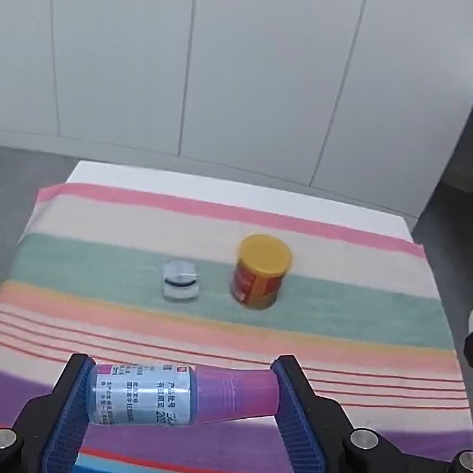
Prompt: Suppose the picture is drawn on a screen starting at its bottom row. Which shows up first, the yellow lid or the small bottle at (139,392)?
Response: the small bottle

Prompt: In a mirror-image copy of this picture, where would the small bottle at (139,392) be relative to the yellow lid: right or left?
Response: right

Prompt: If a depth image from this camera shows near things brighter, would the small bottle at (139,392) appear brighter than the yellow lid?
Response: yes

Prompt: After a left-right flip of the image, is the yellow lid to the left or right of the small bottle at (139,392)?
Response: left

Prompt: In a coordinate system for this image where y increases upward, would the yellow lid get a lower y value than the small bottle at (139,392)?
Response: no

